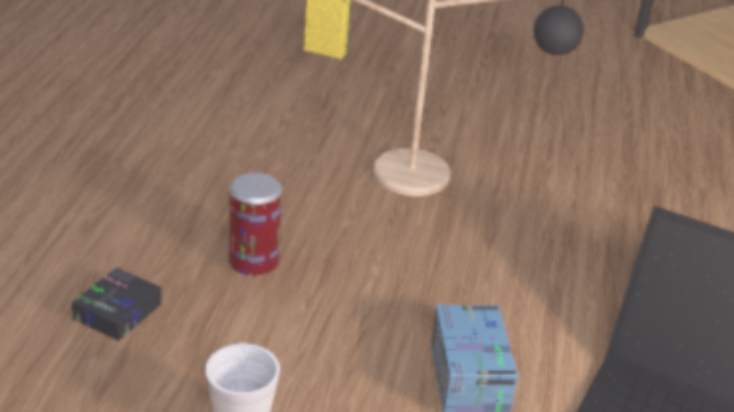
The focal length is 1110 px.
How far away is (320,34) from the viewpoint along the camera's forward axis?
158.0 cm

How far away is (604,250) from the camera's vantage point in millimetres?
1536

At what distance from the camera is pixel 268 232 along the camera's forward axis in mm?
1393

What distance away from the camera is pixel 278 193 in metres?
1.378

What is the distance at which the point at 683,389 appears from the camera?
1.300m

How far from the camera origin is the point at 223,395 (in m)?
1.142

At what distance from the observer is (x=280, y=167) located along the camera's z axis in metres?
1.647

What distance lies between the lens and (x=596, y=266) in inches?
59.25
